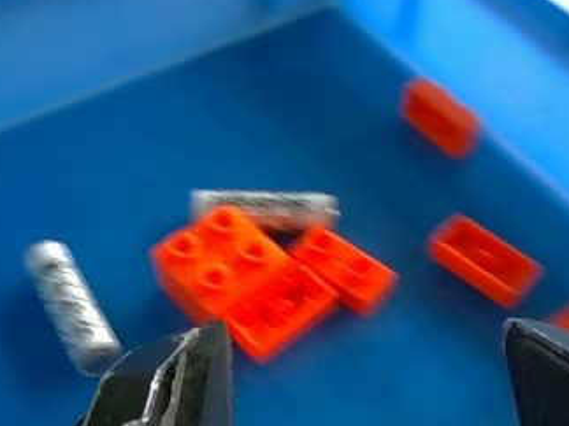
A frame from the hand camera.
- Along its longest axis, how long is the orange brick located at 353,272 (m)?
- I'd say 0.032 meters.
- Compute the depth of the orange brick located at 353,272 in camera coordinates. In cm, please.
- About 21.2 centimeters from the camera.
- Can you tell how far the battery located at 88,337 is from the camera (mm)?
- Its depth is about 198 millimeters.
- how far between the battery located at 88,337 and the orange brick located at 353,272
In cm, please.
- Roughly 8.0 centimeters in a straight line.
